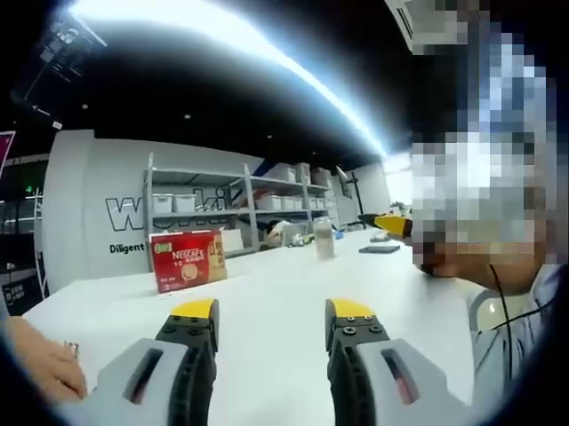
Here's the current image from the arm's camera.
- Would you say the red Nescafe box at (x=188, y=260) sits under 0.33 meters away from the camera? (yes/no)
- No
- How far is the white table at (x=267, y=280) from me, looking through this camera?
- 53.0 centimeters
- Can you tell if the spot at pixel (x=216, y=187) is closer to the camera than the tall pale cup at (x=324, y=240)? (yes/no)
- No
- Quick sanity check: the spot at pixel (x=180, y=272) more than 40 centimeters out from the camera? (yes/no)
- Yes
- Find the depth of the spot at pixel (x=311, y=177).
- 503.0 centimeters
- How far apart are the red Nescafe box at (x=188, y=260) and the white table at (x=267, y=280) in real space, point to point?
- 24.8 centimeters
